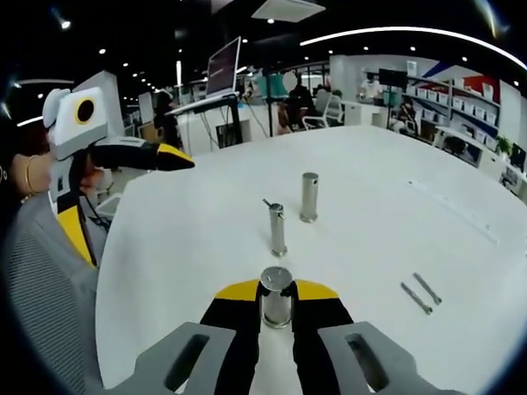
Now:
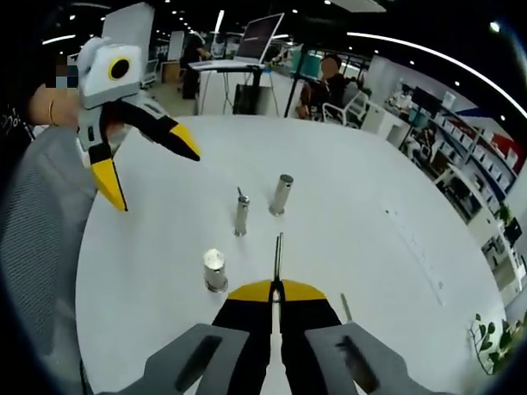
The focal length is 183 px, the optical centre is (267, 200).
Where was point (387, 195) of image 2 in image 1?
[403, 169]
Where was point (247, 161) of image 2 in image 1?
[256, 181]
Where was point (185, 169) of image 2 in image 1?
[193, 206]
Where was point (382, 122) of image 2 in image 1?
[361, 115]
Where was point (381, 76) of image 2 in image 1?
[343, 73]
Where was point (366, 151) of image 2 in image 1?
[363, 140]
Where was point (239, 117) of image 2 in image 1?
[230, 148]
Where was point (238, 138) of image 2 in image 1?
[239, 165]
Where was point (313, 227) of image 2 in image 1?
[353, 221]
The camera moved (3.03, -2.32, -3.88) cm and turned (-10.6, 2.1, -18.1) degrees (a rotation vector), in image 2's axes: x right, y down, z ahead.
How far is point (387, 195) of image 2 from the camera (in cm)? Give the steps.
Match in image 1: (403, 169)
Lens distortion: too large to triangulate
Depth ≈ 40.8 cm
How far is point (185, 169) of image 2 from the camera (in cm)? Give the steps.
Match in image 1: (193, 206)
Lens distortion: too large to triangulate
Depth ≈ 32.1 cm
